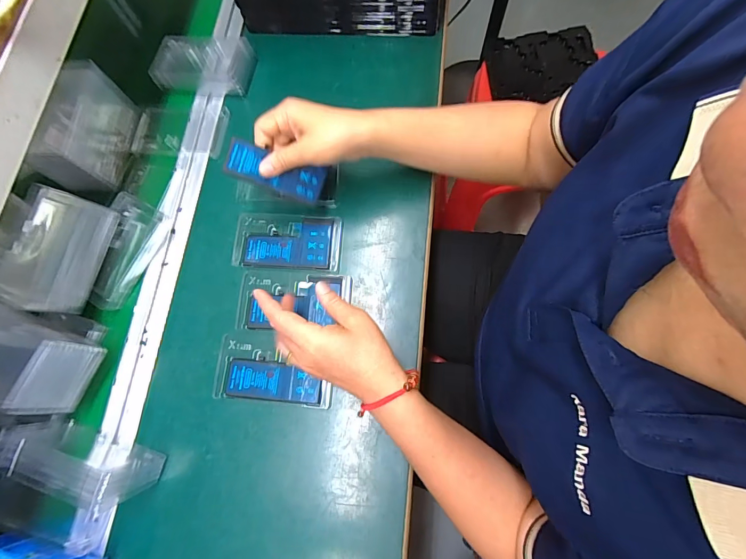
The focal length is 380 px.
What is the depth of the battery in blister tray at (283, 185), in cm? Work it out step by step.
Edges: (227, 156), (323, 187)
Physical size ~ 11.0 cm
Size in pixels = sqrt((323 - 227)**2 + (187 - 156)**2) = 101 px
Depth = focal length * physical size / size in pixels = 380 * 11.0 / 101 = 41.4 cm
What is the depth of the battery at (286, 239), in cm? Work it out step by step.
Edges: (234, 240), (340, 246)
Physical size ~ 12.8 cm
Size in pixels = sqrt((340 - 234)**2 + (246 - 240)**2) = 106 px
Depth = focal length * physical size / size in pixels = 380 * 12.8 / 106 = 45.9 cm
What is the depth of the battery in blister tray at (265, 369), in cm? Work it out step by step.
Edges: (216, 374), (330, 387)
Physical size ~ 12.6 cm
Size in pixels = sqrt((330 - 216)**2 + (387 - 374)**2) = 115 px
Depth = focal length * physical size / size in pixels = 380 * 12.6 / 115 = 41.6 cm
